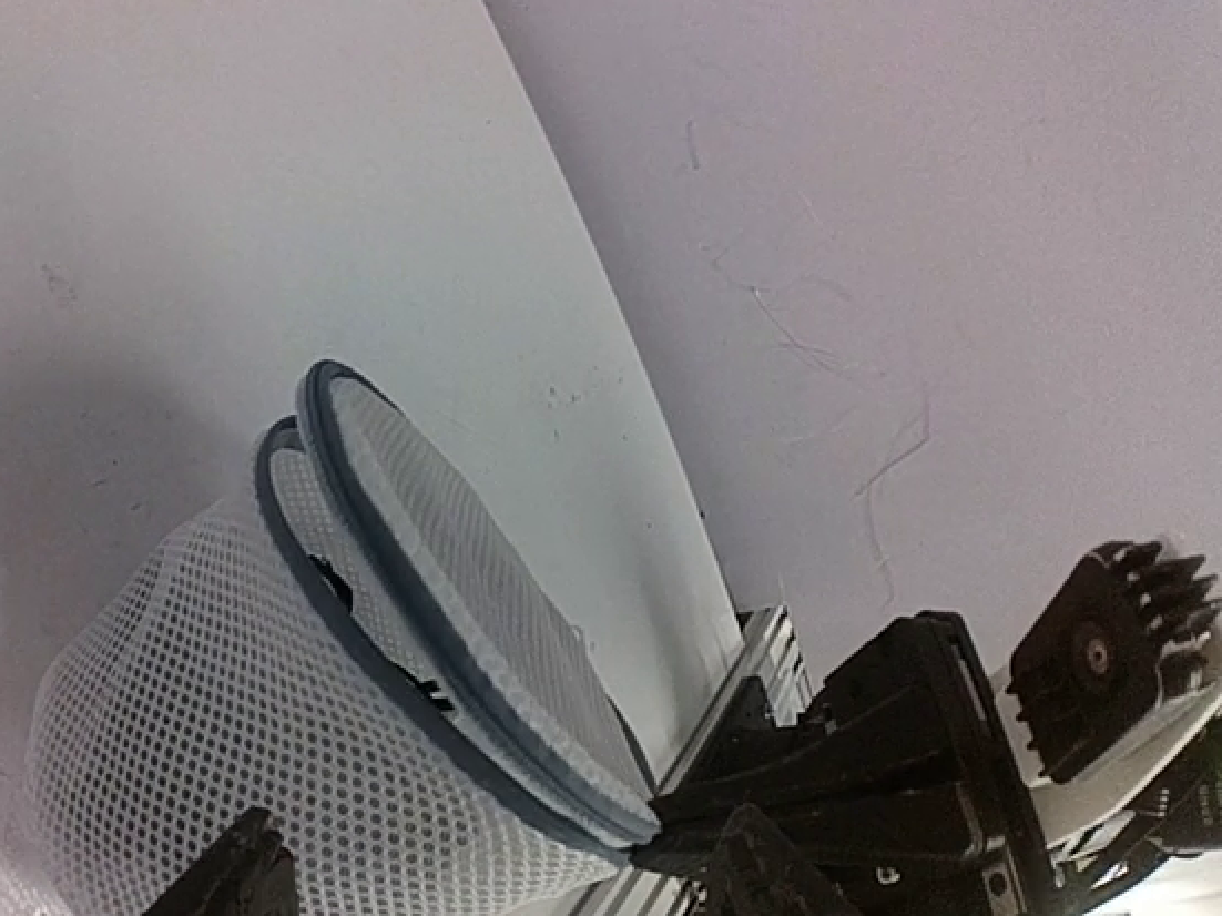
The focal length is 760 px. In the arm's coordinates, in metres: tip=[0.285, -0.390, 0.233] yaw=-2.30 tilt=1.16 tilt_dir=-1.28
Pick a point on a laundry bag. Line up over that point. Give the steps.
Laundry bag: at (420, 728)
Where the gripper would land: (196, 815)
Error right in the image ≈ 0.014 m
Error up in the image ≈ 0.020 m
Image right, in the arm's axes = (cos(yaw), sin(yaw)) = (cos(-2.30), sin(-2.30)) = (-0.666, -0.746)
Image up, in the arm's axes = (-sin(yaw), cos(yaw)) = (0.746, -0.666)
Move = error right · image right + error up · image up = 0.014 · (-0.666, -0.746) + 0.020 · (0.746, -0.666) = (0.006, -0.024) m
Goal = tip + move = (0.285, -0.390) + (0.006, -0.024) = (0.291, -0.414) m
Length of the move = √(0.006² + (-0.024)²) = 0.025 m
Lined up before moving (within 0.02 m)? 0.025 ≥ 0.02, so no
